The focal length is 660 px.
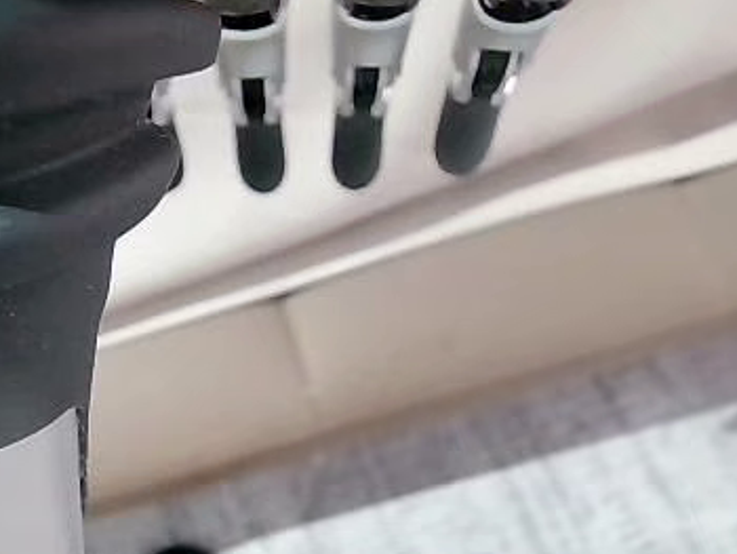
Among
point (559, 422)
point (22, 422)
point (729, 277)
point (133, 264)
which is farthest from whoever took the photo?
point (559, 422)

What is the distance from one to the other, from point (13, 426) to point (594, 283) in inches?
14.36

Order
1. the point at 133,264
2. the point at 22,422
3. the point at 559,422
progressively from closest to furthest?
the point at 22,422
the point at 133,264
the point at 559,422

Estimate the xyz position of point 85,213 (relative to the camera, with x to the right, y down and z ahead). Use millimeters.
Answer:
(-26, -6, 58)

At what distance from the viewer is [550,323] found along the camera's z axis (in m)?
0.39

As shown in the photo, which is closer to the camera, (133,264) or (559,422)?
(133,264)

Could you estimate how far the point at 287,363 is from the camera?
35.7cm

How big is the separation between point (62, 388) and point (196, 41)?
0.04 m

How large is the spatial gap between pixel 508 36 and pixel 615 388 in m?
0.53

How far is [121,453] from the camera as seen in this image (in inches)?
13.41

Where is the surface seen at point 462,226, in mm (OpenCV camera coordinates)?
(49, -26, 373)

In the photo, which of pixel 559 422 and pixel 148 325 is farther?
pixel 559 422

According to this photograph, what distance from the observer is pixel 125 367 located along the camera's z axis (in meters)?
0.34

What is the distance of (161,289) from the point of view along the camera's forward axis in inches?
12.34

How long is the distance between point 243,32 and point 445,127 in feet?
0.20

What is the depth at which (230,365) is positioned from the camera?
1.150 feet

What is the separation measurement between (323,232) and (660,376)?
0.42 meters

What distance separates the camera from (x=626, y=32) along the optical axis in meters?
0.31

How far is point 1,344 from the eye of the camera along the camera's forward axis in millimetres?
56

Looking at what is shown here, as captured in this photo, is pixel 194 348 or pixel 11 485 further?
pixel 194 348

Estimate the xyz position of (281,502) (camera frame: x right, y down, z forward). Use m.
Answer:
(-0.074, 0.197, 0.561)

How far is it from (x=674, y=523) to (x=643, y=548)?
3.4 centimetres

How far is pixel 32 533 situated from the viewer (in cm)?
6.5
